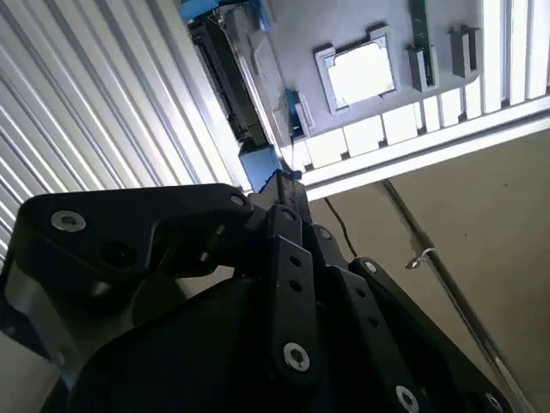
- Find the distance between the point at (343,135) and the camera.
A) 14.2 cm
B) 34.4 cm
C) 22.1 cm
D) 53.6 cm
- B
- Checking: how far is the point at (360,258) from my camera right now?
A) 4.1 cm
B) 7.0 cm
C) 20.1 cm
D) 11.8 cm
- D
- From the camera's point of view, is the point at (375,247) more than 70 cm away?
A) No
B) Yes
- B
- Would you say the point at (371,100) is behind the point at (461,164), depth-wise, from the camera's view?
A) No
B) Yes
- A
- How far is the point at (461,164) away from the point at (375,247)?
A) 46.9 cm
B) 75.1 cm
- A
- In three-dimensional space, how far apart are the point at (360,258) and the point at (371,100)?
A) 23.5 cm
B) 44.3 cm
- A
- Tell me the distance from the viewpoint to the point at (99,125).
A) 33.9 cm
B) 73.2 cm
C) 340.2 cm
D) 157.7 cm
- A
